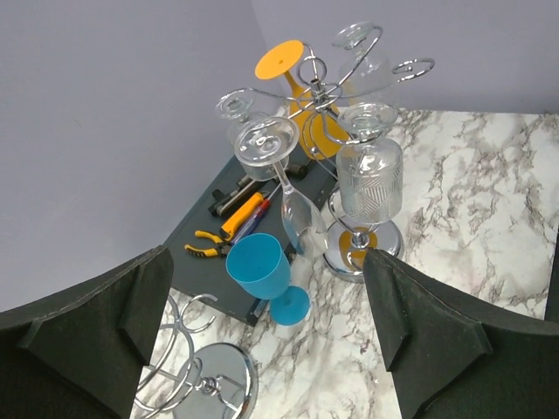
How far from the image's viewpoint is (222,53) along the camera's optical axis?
0.832 meters

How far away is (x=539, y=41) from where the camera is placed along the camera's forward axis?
632mm

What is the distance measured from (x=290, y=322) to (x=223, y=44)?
0.667m

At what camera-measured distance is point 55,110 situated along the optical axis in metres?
0.570

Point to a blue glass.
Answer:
(262, 271)

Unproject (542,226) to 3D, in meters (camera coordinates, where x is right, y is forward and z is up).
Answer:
(0.422, 0.548, -0.021)

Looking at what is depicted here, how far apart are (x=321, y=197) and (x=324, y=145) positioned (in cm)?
19.2

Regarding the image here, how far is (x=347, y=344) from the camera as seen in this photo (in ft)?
1.746

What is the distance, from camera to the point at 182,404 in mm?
533

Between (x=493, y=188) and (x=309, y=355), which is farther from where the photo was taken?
(x=493, y=188)

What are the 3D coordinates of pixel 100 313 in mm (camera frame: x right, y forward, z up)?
(-51, 94, -28)

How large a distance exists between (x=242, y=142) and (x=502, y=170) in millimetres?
536

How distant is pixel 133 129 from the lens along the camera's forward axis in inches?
27.06

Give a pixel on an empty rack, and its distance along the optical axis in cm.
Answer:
(219, 375), 54.6 cm

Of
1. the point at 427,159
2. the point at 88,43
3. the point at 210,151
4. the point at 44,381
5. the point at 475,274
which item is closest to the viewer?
the point at 44,381

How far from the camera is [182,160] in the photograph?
800 mm

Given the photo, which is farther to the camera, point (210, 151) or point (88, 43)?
point (210, 151)

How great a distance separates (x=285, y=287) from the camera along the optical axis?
20.25 inches

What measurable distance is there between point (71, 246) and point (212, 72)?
19.59 inches
